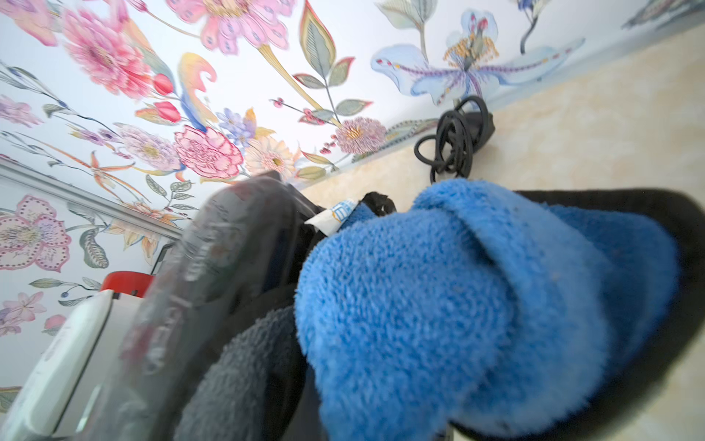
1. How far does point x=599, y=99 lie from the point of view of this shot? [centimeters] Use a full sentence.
The distance from the camera to point x=599, y=99 is 25.4 cm.
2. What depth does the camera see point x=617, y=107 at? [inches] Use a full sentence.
Point x=617, y=107 appears at a camera distance of 9.5 in.
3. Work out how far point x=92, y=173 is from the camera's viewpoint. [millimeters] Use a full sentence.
The z-distance from the camera to point x=92, y=173 is 585 mm.
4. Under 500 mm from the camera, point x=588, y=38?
yep
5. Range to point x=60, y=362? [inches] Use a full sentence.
The camera is separated from point x=60, y=362 by 7.8 in.
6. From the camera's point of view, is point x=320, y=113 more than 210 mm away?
yep
